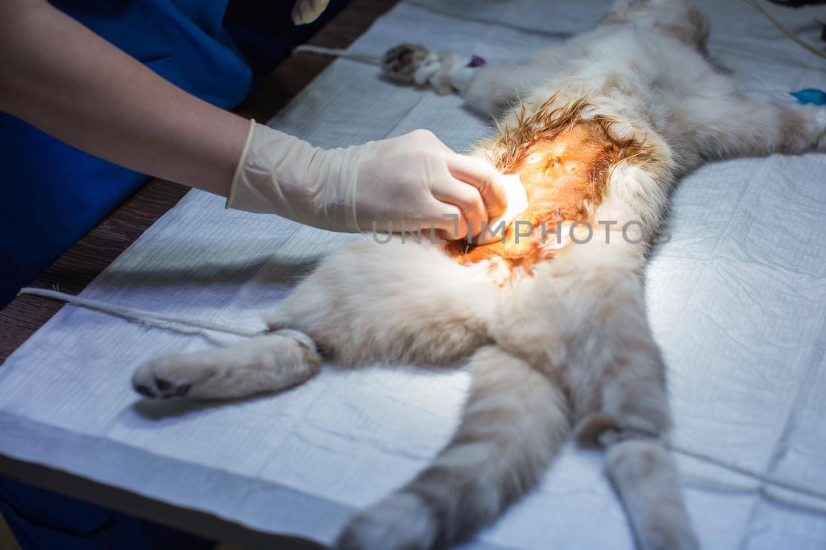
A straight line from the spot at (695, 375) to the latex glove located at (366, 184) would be 25 cm long.
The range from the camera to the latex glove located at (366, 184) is 66 cm.
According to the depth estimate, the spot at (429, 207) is 66 cm from the camera.
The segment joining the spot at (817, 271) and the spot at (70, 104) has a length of 51 cm.
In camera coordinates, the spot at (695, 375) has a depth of 64 cm.
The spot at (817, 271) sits 72 cm from the camera.
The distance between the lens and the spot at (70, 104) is 59 cm.
